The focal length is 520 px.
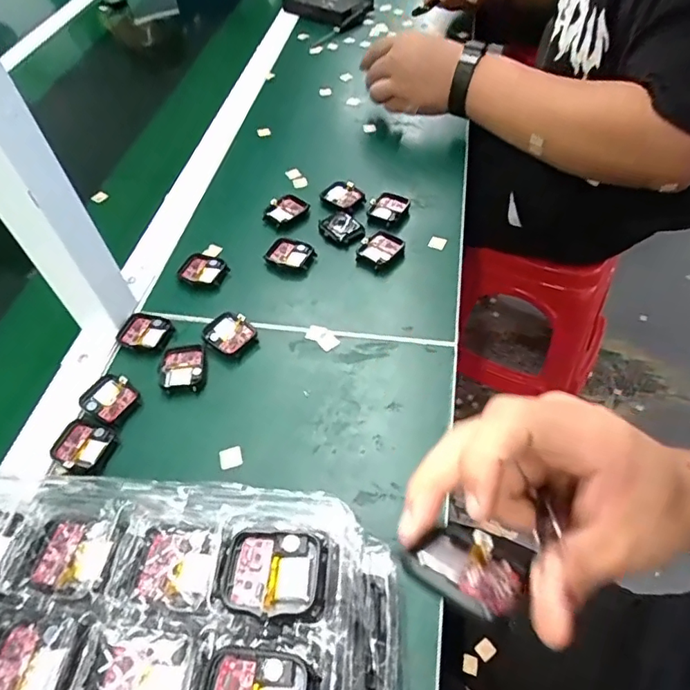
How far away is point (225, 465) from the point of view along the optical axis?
0.40m

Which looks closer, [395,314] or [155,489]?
[155,489]

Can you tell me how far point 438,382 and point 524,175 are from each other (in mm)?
548

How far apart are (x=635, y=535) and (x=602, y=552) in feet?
0.05

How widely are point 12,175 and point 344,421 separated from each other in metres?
0.29

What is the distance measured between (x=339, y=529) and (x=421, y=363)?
0.20m

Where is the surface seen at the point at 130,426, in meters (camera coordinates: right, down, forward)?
(-0.171, 0.065, 0.416)

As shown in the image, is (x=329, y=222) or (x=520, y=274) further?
(x=520, y=274)

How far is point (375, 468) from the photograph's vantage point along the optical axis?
387 mm

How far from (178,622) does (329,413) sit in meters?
0.20

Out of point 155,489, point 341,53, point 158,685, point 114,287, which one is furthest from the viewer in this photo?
point 341,53

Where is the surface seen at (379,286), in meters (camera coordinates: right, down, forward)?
(0.033, -0.056, 0.499)

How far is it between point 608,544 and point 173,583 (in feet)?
0.64

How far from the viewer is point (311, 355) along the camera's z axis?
0.45 meters

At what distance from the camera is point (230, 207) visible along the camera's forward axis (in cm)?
59.2

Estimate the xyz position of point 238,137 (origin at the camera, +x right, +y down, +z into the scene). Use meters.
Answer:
(-0.137, -0.268, 0.675)

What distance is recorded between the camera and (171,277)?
511 millimetres

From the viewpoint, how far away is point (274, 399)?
428 mm

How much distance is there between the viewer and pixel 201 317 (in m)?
0.48

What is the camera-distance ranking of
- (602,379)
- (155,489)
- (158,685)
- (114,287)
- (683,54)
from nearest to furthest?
(158,685) < (155,489) < (114,287) < (683,54) < (602,379)

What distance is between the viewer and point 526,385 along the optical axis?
3.880 ft

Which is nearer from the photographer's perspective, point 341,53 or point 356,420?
point 356,420

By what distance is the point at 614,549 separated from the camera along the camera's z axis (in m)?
0.20
